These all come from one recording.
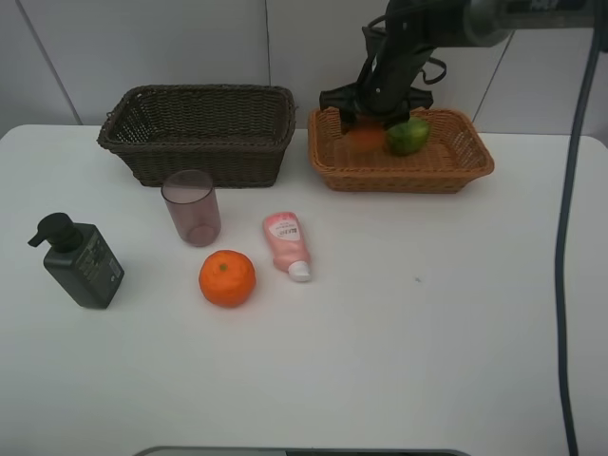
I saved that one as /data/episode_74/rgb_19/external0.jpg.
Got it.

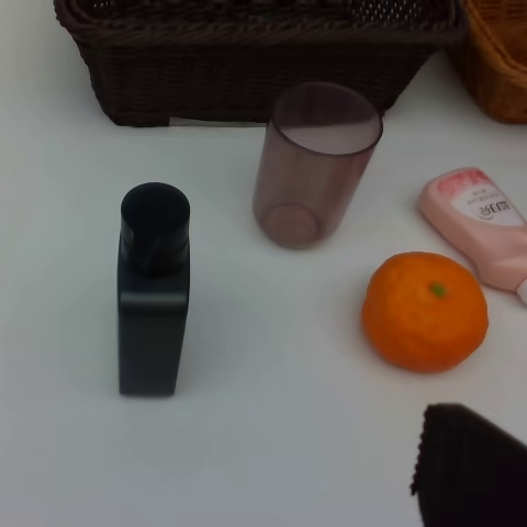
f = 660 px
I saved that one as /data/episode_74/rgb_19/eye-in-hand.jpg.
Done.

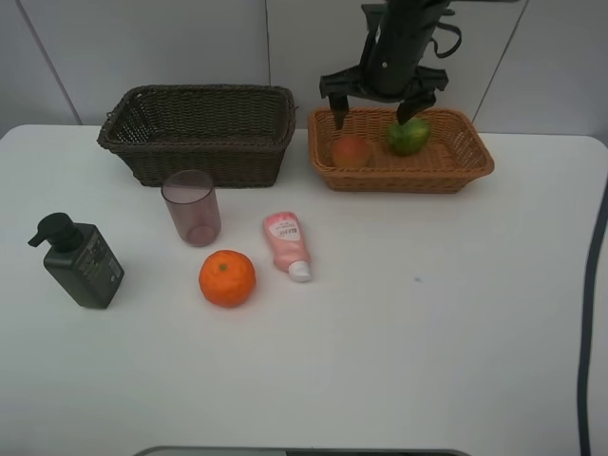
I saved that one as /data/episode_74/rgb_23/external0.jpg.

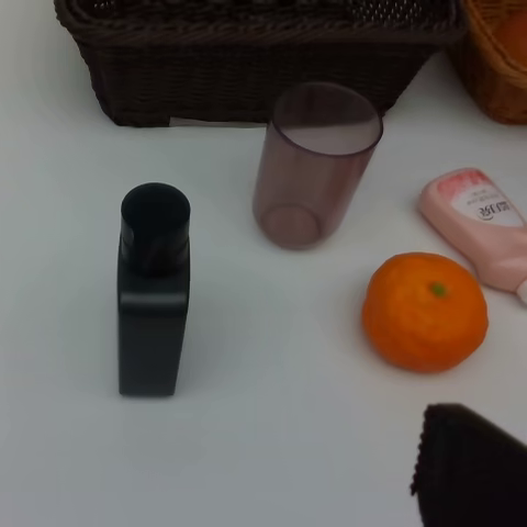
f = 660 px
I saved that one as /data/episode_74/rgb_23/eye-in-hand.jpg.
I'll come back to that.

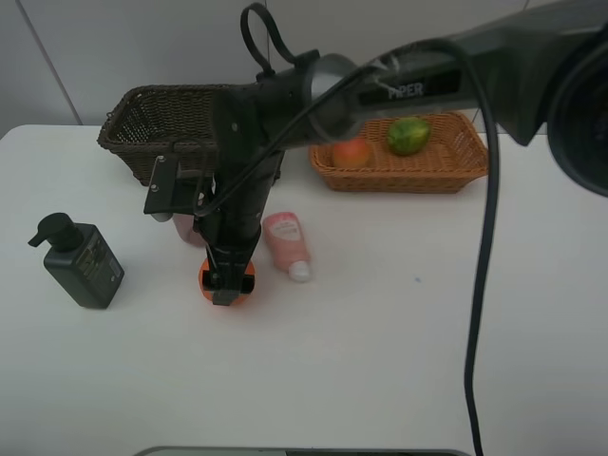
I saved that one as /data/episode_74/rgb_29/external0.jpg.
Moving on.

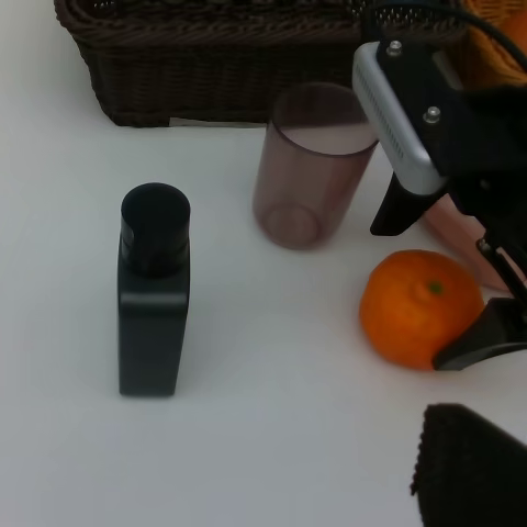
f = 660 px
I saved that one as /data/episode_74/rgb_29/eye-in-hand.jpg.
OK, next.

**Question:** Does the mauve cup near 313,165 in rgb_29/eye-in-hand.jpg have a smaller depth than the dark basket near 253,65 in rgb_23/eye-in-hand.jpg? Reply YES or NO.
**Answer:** YES

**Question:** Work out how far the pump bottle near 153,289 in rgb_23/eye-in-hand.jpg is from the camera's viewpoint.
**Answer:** 29.7 cm

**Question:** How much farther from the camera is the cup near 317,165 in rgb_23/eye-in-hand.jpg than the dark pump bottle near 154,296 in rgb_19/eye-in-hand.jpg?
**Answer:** 9.0 cm

